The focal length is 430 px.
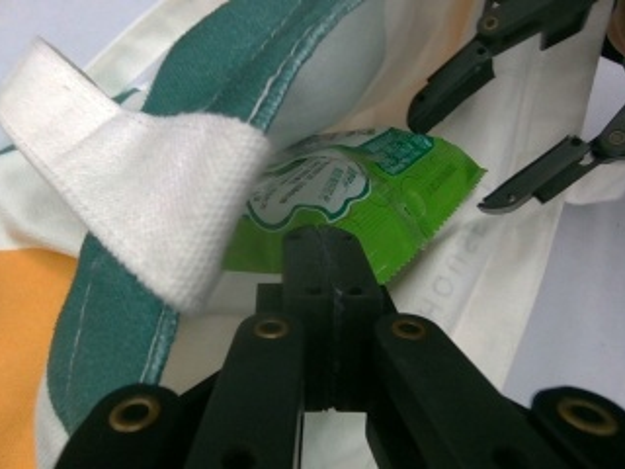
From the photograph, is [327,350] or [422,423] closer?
[422,423]

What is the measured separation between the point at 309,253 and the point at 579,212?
0.258 m

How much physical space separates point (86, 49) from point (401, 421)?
30.9 centimetres

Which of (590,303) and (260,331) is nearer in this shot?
(260,331)

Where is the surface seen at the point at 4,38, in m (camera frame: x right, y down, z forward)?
(-0.209, -0.134, 0.270)

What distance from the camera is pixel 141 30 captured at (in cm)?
24.6

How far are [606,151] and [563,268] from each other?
0.304ft

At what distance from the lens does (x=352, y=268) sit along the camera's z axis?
9.0 centimetres

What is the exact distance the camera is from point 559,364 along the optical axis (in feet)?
0.794

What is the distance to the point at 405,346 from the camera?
70 millimetres

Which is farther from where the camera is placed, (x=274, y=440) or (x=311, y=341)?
(x=311, y=341)

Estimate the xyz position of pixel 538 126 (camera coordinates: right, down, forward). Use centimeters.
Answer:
(12.0, -5.8, 23.7)

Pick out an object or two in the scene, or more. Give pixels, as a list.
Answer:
- packet [350,196]
- white strap [145,184]

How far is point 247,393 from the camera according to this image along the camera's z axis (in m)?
0.058

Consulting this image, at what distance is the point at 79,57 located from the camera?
10.73 inches

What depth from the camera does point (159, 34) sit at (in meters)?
0.249

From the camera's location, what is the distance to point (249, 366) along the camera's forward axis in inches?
2.48

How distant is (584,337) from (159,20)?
1.014ft
